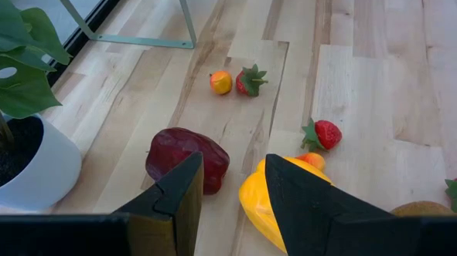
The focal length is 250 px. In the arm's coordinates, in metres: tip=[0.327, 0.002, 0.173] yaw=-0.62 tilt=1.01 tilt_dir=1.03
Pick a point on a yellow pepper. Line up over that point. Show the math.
Yellow pepper: at (253, 191)
Where the gripper would land: (243, 243)
Gap right in the picture ≈ 0.012 m
Gap up in the picture ≈ 0.028 m
Picture right, in the arm's axes = (cos(yaw), sin(yaw)) = (cos(-0.62), sin(-0.62)) = (0.814, -0.581)
Picture up, in the arm's axes = (-sin(yaw), cos(yaw)) = (0.581, 0.814)
Move = gap right × picture right + gap up × picture up = 0.012 × (0.814, -0.581) + 0.028 × (0.581, 0.814) = (0.026, 0.016) m
Target = tip + move = (0.327, 0.002) + (0.026, 0.016) = (0.353, 0.018) m
Length of the move = √(0.026² + 0.016²) = 0.031 m
Already lined up (within 0.02 m)? 0.031 ≥ 0.02, so no
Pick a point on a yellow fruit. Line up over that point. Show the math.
Yellow fruit: at (220, 81)
Where the gripper would land: (243, 243)
Gap right in the picture ≈ -0.015 m
Gap up in the picture ≈ 0.186 m
Picture right, in the arm's axes = (cos(yaw), sin(yaw)) = (cos(-0.62), sin(-0.62)) = (0.814, -0.581)
Picture up, in the arm's axes = (-sin(yaw), cos(yaw)) = (0.581, 0.814)
Move = gap right × picture right + gap up × picture up = -0.015 × (0.814, -0.581) + 0.186 × (0.581, 0.814) = (0.096, 0.160) m
Target = tip + move = (0.327, 0.002) + (0.096, 0.160) = (0.423, 0.162) m
Length of the move = √(0.096² + 0.160²) = 0.187 m
Already lined up (within 0.02 m)? 0.187 ≥ 0.02, so no
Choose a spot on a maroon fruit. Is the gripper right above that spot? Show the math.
Maroon fruit: at (175, 141)
Where the gripper would land: (243, 243)
Gap right in the picture ≈ -0.058 m
Gap up in the picture ≈ 0.080 m
Picture right, in the arm's axes = (cos(yaw), sin(yaw)) = (cos(-0.62), sin(-0.62)) = (0.814, -0.581)
Picture up, in the arm's axes = (-sin(yaw), cos(yaw)) = (0.581, 0.814)
Move = gap right × picture right + gap up × picture up = -0.058 × (0.814, -0.581) + 0.080 × (0.581, 0.814) = (-0.001, 0.099) m
Target = tip + move = (0.327, 0.002) + (-0.001, 0.099) = (0.326, 0.101) m
Length of the move = √((-0.001)² + 0.099²) = 0.099 m
Lined up (within 0.02 m)? 0.099 ≥ 0.02, so no
